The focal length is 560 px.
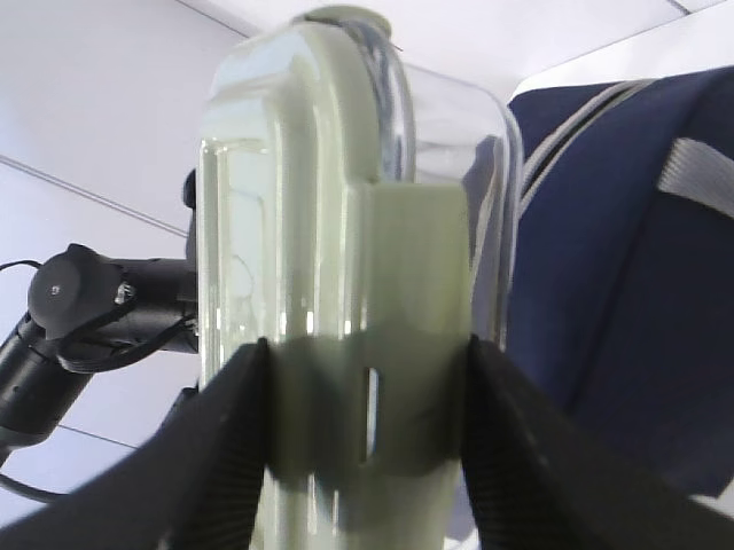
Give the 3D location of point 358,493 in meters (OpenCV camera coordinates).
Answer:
(-0.002, 0.042, 0.100)

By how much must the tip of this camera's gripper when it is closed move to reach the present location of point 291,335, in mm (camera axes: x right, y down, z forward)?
(-13, -10, -16)

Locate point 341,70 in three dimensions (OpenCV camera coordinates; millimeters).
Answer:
(-5, -33, 101)

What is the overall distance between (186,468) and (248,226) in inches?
2.48

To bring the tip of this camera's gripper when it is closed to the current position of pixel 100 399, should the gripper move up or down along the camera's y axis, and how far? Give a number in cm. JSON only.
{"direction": "down", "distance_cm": 25.7}

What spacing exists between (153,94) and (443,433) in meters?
1.00

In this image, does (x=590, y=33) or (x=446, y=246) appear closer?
(x=446, y=246)

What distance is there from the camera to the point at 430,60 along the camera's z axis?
0.89 metres

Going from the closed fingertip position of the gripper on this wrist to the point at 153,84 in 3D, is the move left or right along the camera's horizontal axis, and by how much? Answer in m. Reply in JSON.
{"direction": "left", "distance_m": 0.369}

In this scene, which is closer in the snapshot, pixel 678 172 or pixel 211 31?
pixel 678 172

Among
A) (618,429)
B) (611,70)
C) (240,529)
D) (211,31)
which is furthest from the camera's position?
(211,31)

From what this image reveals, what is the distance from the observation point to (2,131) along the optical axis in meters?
0.94

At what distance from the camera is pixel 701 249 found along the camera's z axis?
0.652 feet

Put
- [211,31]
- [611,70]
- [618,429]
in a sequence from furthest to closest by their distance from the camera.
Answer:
[211,31] → [611,70] → [618,429]

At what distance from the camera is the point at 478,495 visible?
0.10 meters

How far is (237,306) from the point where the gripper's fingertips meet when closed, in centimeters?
3.5

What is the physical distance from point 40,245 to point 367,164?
1.05 m

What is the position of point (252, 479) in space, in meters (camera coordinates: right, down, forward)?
(-0.020, 0.039, 0.097)

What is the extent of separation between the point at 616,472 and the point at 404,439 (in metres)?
0.04

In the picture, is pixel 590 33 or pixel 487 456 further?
pixel 590 33

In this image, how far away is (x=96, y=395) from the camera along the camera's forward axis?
3.598 feet

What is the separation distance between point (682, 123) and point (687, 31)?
414 mm

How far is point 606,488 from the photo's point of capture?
6.8cm

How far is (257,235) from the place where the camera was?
12.1 centimetres

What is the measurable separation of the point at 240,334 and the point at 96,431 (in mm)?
1146

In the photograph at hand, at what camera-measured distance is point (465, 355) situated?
10.8 centimetres

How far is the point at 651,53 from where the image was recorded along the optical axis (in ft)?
1.87
